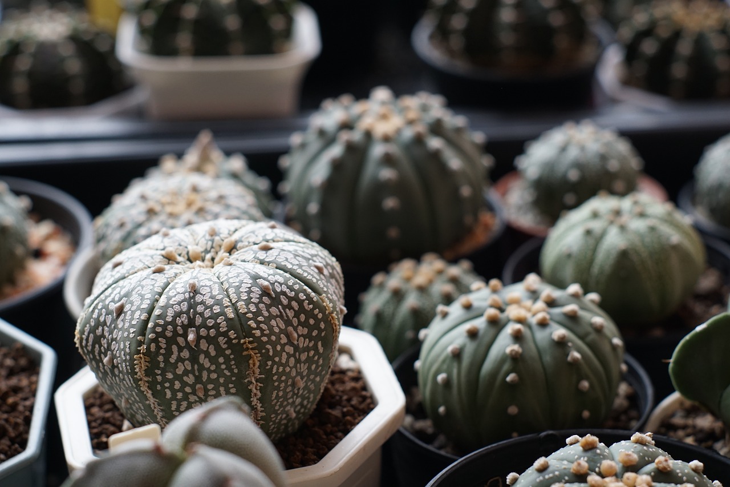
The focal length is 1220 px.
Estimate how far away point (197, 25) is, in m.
0.610
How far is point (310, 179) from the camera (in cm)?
49.6
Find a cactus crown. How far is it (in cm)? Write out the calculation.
Pixel: (388, 177)
Edges: (286, 173), (488, 182)
Span in pixels = sqrt((488 - 286)**2 + (182 - 173)**2) = 202 px
Physical span ~ 8.2 cm
Distance from the camera = focal length * physical span / span in pixels = 1220 * 8.2 / 202 = 49.5 cm
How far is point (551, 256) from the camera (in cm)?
46.6
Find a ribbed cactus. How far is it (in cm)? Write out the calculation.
Pixel: (216, 323)
Edges: (76, 334), (343, 312)
Span in pixels = sqrt((343 - 76)**2 + (334 - 312)**2) = 268 px
Physical span ~ 7.7 cm
Distance from the camera = focal length * physical span / span in pixels = 1220 * 7.7 / 268 = 35.1 cm
